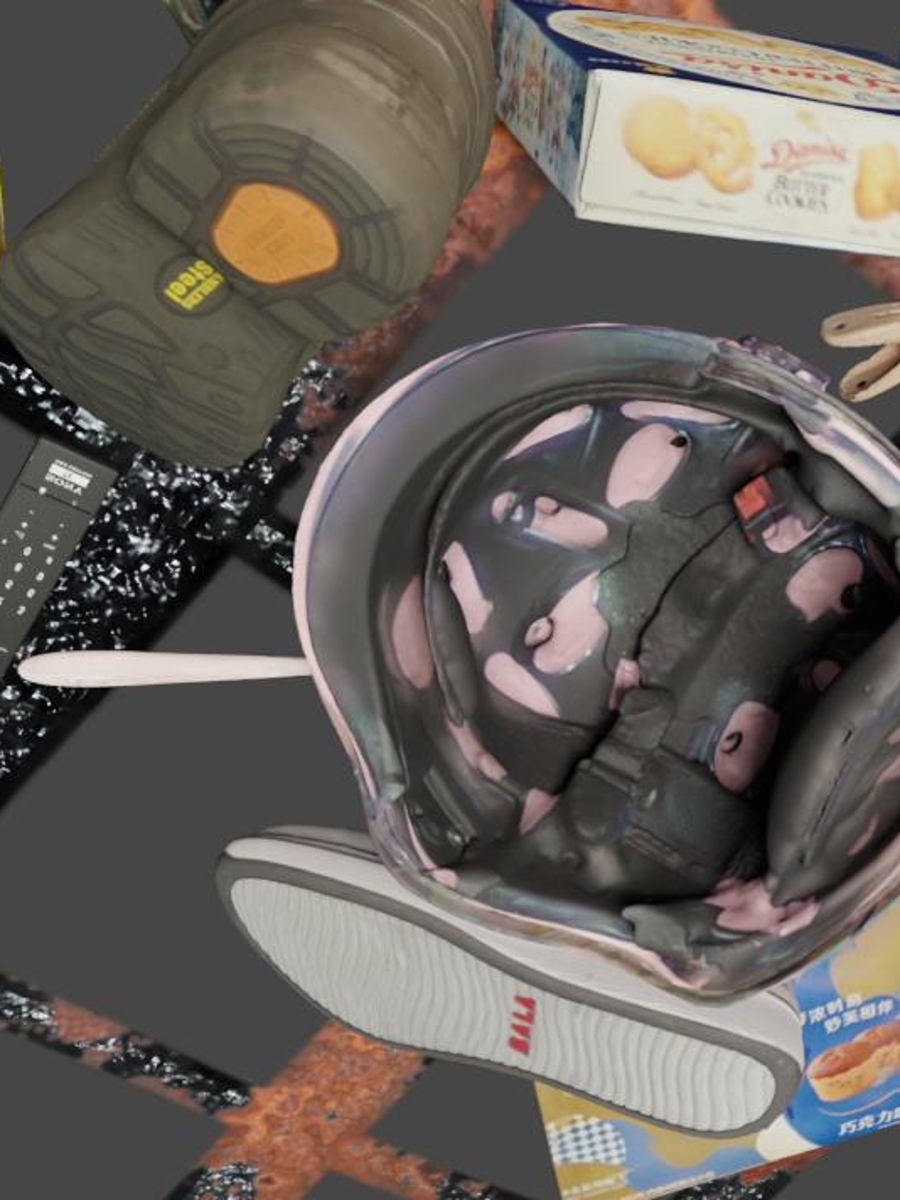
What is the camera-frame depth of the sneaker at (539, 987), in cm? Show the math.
Edges: (217, 879), (799, 1087)
Real span across the view ≈ 26.5 cm
Span in the image = √((799 − 217)² + (1087 − 879)²) = 618 px
Focal length ≈ 1550 px
Distance from the camera = focal length × real span / span in the image = 1550 × 26.5 / 618 = 66.5 cm
